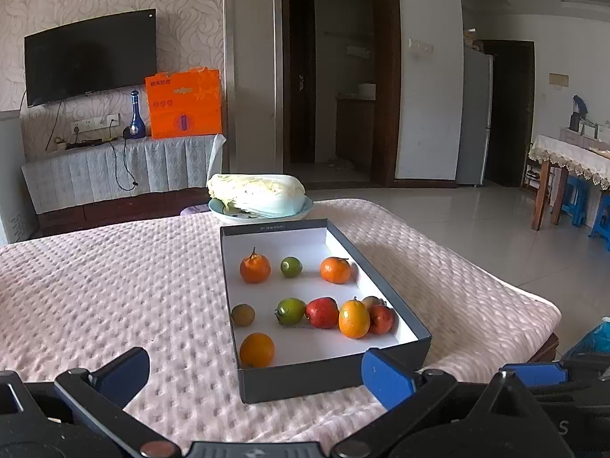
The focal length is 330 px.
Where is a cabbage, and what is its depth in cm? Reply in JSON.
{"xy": [260, 197], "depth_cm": 60.6}
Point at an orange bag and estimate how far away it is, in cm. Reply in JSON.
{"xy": [185, 103], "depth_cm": 163.3}
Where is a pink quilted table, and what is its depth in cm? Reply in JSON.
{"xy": [80, 298], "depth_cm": 41.5}
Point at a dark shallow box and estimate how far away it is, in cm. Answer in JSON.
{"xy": [329, 380], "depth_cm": 26.5}
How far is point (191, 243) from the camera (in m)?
0.566
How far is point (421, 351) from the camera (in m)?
0.268
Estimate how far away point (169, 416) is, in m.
0.255
